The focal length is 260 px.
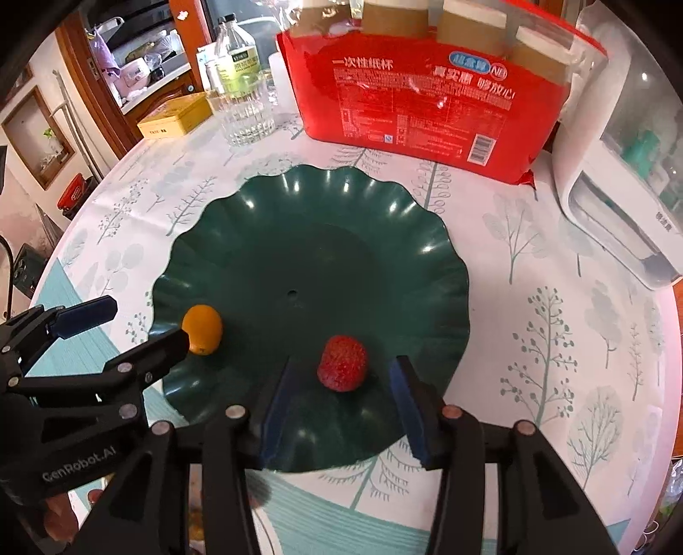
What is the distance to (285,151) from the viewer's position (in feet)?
0.922

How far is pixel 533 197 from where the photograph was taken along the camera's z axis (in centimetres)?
23.3

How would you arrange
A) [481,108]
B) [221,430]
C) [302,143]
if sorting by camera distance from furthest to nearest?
[302,143] > [481,108] > [221,430]

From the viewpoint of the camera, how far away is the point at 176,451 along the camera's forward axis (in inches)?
2.33

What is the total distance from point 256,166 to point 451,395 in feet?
1.001

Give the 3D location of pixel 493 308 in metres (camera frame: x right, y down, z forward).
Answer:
(0.119, 0.012, 0.182)

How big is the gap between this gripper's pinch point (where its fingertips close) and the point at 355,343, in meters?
0.022

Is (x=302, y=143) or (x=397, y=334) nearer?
(x=397, y=334)

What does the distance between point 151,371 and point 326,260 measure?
14.5 cm

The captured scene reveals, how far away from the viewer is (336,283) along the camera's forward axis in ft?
0.624

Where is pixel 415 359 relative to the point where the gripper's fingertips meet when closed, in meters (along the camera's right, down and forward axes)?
(0.045, 0.005, 0.027)

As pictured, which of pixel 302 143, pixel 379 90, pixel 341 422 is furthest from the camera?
pixel 302 143

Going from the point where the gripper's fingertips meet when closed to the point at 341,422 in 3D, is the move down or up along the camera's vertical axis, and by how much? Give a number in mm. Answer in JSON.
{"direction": "down", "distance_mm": 42}

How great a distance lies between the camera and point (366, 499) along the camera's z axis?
0.132 metres

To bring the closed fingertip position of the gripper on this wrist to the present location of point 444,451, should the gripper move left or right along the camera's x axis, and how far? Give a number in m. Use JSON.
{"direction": "right", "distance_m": 0.029}

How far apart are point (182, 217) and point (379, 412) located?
0.912ft

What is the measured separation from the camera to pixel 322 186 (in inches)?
8.64

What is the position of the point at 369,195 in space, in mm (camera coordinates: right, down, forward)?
(22, -84, 210)

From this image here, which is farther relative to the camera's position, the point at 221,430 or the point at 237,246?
the point at 237,246

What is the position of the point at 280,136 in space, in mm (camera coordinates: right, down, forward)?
(-84, -212, 300)

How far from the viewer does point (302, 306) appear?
18.5cm

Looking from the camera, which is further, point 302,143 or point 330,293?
point 302,143

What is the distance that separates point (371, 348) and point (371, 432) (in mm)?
56

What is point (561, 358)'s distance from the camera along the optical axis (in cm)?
15.7

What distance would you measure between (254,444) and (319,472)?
4.20 inches

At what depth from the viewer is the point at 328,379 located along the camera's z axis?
14.0cm

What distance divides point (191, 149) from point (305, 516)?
0.474 m
